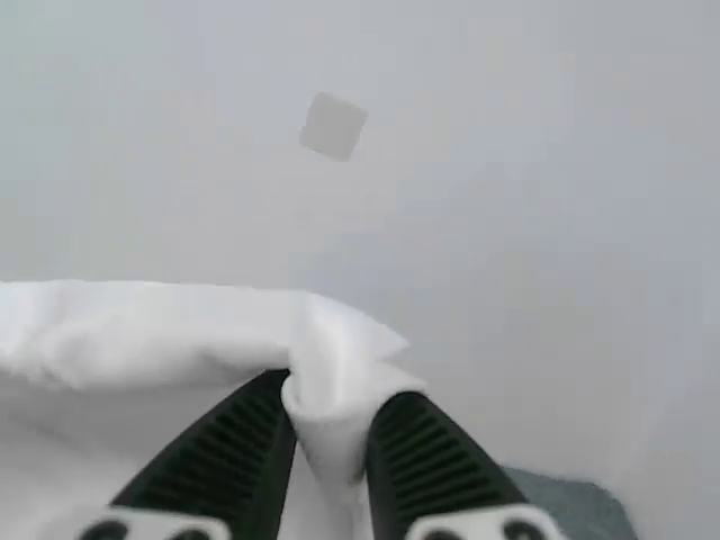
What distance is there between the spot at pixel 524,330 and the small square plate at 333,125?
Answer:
about 34.2 cm
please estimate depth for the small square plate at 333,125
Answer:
about 53.6 cm
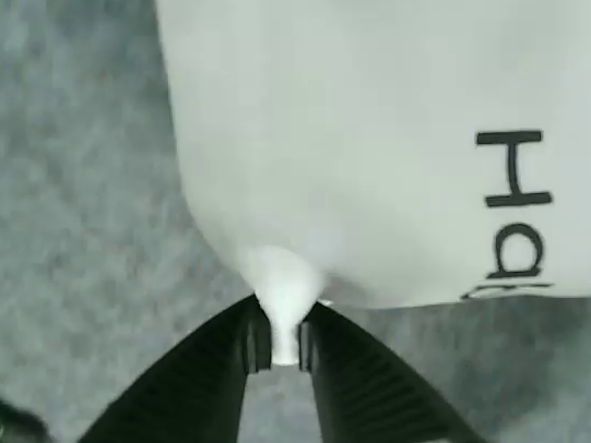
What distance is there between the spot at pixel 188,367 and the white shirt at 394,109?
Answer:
about 8.0 cm
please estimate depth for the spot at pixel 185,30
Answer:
about 11.1 cm
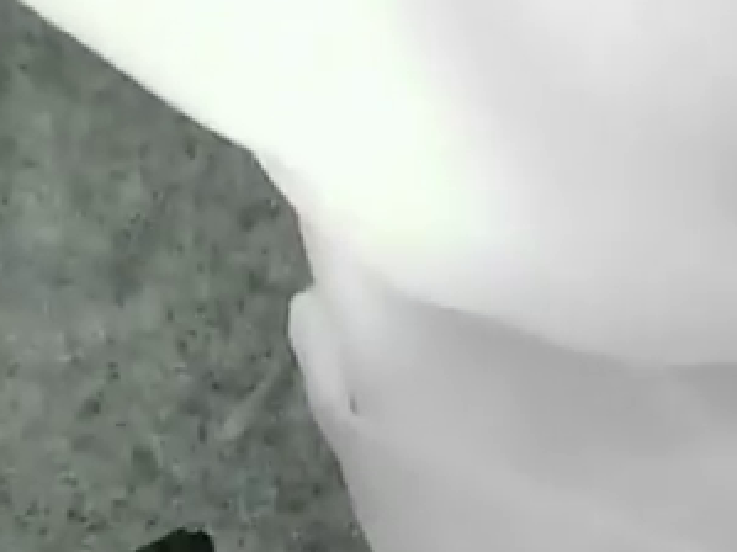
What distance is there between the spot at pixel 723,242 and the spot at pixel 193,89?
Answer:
about 7.6 cm
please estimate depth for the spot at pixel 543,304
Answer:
about 15.7 cm
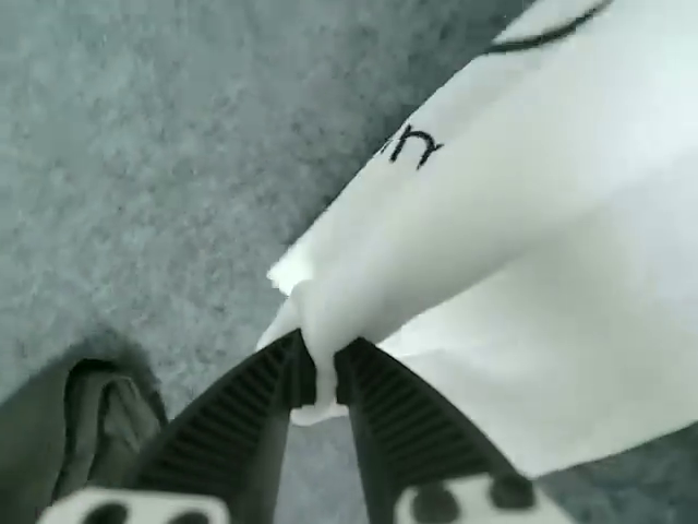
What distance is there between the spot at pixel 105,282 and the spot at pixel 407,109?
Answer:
about 16.1 cm
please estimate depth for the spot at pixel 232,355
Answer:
about 22.1 cm
